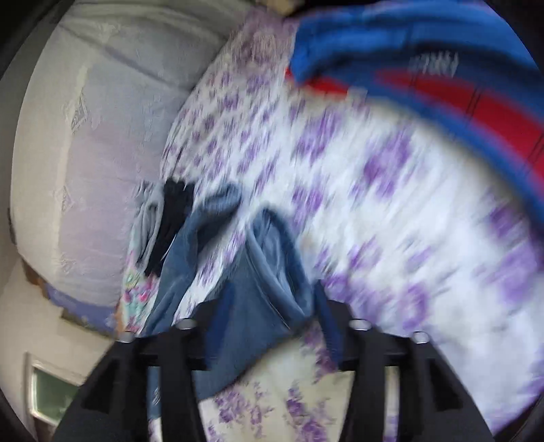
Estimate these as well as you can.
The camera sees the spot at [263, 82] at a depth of 0.418 m.
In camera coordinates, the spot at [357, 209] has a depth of 0.123 m.
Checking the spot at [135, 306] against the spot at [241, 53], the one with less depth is the spot at [241, 53].
